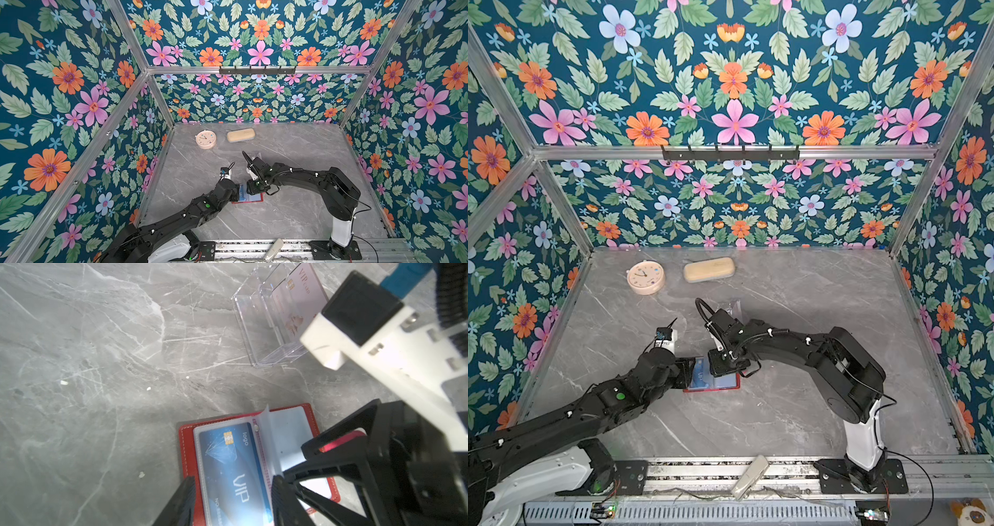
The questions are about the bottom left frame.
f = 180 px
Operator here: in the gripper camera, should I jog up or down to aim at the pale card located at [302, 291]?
up
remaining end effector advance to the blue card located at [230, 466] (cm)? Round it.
6 cm
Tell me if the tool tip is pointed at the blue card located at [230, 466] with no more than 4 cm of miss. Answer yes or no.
no
